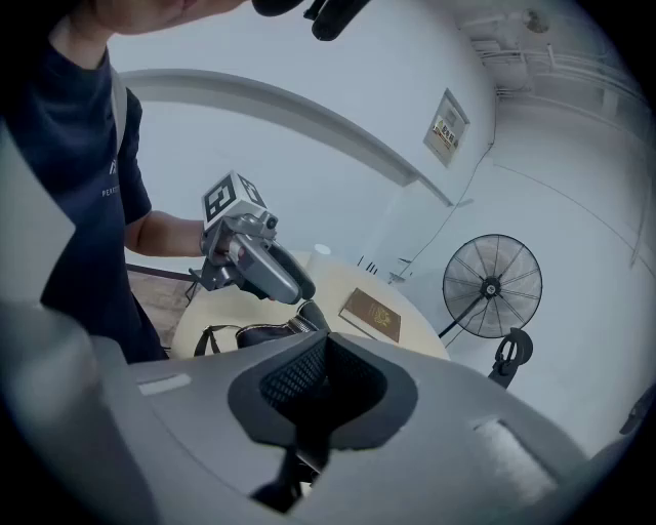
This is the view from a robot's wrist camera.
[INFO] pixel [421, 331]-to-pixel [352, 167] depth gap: 16 inches
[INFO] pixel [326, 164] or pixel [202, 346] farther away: pixel [326, 164]
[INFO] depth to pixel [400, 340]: 21 inches
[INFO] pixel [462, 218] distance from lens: 50 inches
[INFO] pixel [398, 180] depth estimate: 46 inches
